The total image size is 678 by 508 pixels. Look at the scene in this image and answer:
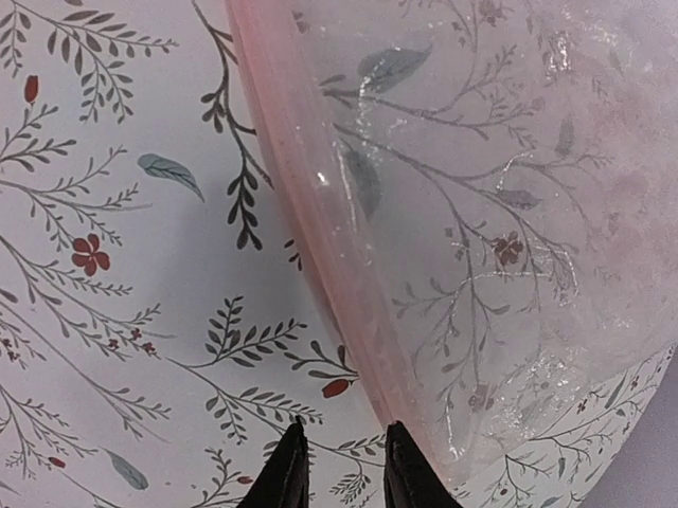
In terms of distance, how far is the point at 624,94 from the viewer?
6.18 inches

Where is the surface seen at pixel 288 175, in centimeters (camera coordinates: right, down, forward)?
(-1.7, -2.5, 11.4)

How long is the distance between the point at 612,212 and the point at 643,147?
6.0 cm

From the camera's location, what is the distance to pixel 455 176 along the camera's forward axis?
0.430ft

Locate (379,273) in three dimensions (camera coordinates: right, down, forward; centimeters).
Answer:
(1.4, 0.8, 12.9)

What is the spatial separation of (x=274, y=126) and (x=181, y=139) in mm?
30

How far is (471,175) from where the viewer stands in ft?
0.437

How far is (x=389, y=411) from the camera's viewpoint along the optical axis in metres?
0.144

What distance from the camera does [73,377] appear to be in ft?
0.338

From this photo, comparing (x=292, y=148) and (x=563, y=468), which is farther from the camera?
(x=563, y=468)

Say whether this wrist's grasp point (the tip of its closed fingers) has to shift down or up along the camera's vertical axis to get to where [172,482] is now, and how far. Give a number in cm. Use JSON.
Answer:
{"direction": "down", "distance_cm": 4.6}

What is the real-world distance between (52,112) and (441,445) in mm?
215

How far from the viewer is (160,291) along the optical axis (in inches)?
4.27

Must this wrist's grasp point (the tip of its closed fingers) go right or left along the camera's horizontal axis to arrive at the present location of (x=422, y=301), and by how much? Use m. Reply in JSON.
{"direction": "right", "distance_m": 0.030}

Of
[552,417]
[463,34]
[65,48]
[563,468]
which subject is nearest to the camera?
[65,48]

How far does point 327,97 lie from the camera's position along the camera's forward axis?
11.2 cm

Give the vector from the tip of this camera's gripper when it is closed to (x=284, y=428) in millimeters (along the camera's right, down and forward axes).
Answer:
(-24, 18, 38)

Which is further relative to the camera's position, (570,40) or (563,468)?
(563,468)

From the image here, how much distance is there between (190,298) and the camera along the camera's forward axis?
11.2 centimetres

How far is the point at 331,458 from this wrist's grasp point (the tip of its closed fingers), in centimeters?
6.1

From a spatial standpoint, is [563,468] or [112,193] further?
[563,468]

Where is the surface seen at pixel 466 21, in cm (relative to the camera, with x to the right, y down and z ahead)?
(5.1, -9.4, 12.0)

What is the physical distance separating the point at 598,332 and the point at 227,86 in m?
0.236

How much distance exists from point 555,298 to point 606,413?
0.156 m

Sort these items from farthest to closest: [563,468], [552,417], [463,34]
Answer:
1. [563,468]
2. [552,417]
3. [463,34]

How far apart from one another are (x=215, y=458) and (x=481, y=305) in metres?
0.129

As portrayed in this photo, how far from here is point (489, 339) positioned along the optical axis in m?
0.152
